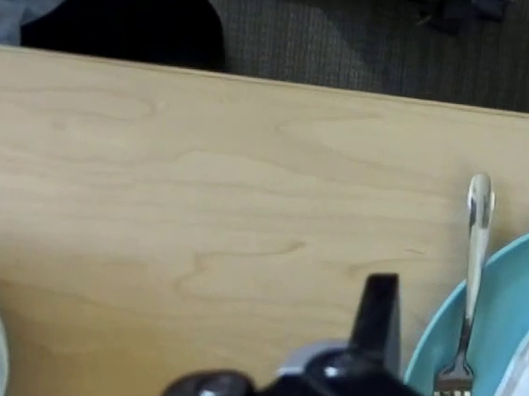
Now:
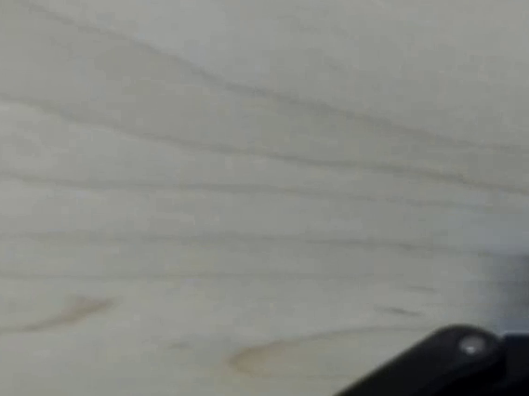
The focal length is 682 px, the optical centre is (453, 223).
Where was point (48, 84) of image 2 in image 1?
[289, 159]
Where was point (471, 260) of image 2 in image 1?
[442, 227]
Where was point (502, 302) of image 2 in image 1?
[458, 247]
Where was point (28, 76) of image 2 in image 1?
[283, 157]
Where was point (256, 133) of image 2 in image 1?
[357, 175]
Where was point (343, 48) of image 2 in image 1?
[388, 143]
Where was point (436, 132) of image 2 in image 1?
[424, 173]
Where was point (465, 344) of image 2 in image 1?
on the gripper
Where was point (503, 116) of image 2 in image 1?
[450, 166]
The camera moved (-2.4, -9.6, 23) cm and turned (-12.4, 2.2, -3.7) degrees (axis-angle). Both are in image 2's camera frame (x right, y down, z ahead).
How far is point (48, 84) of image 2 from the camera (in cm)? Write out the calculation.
Same point in image 1: (289, 159)
Lens distortion: small
With the camera's turn undone = (289, 159) rotated by (12.4, -2.2, 3.7) degrees = (262, -9)
Disparity in x = 262 - 48 = 214 px
Pixels from centre = 262 - 453 = -191 px
Depth = (focal length · move right - pixels from centre · move ahead) / disparity = (682 · (-2.4) - (-191) · 23) / 214 = (-1636.8 - (-4393)) / 214 = 2756.2 / 214 = 12.9 cm
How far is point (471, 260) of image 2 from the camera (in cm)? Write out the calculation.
Same point in image 1: (442, 227)
Lens distortion: small
With the camera's turn undone = (442, 227) rotated by (12.4, -2.2, 3.7) degrees = (420, 76)
Disparity in y = 76 - 260 = -184 px
Pixels from centre = 76 - 223 = -147 px
Depth = (focal length · move down - pixels from centre · move ahead) / disparity = (682 · (-9.6) - (-147) · 23) / (-184) = (-6547.2 - (-3381)) / (-184) = -3166.2 / (-184) = 17.2 cm
